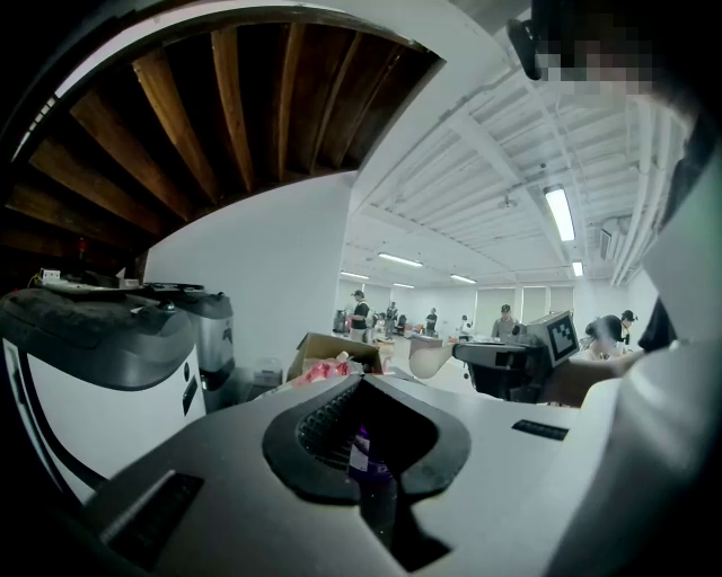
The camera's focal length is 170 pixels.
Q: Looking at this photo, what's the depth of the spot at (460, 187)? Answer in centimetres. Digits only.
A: 161.1
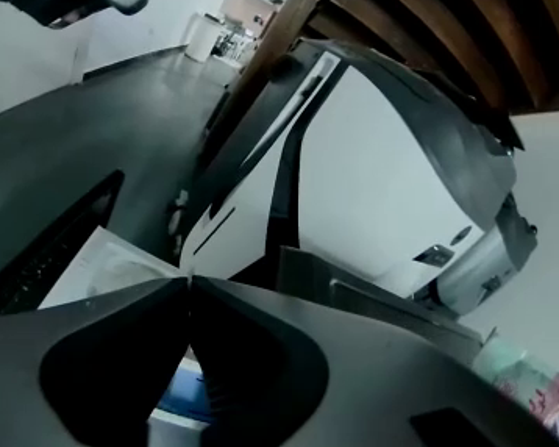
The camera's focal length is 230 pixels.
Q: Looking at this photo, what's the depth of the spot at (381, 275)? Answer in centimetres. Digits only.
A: 48.7
